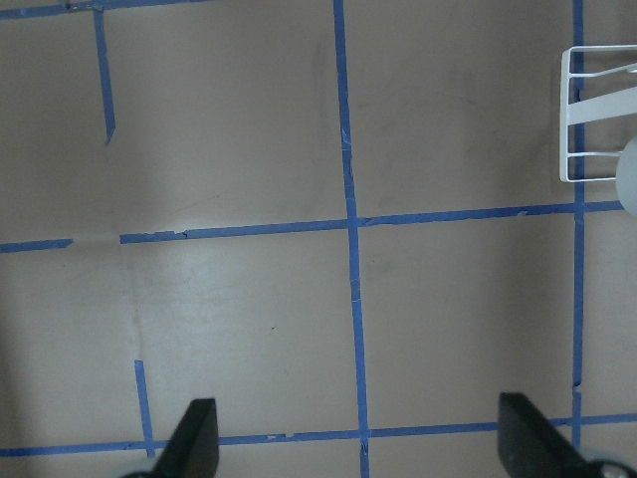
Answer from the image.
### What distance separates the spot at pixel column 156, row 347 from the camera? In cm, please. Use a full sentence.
As far as I can tell, the spot at pixel column 156, row 347 is 51.4cm from the camera.

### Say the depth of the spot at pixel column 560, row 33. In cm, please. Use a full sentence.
The spot at pixel column 560, row 33 appears at a camera distance of 46.0cm.

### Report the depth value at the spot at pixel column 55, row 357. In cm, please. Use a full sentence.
The spot at pixel column 55, row 357 appears at a camera distance of 51.7cm.

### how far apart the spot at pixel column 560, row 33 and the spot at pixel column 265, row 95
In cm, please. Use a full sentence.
The segment joining the spot at pixel column 560, row 33 and the spot at pixel column 265, row 95 has a length of 30.2cm.

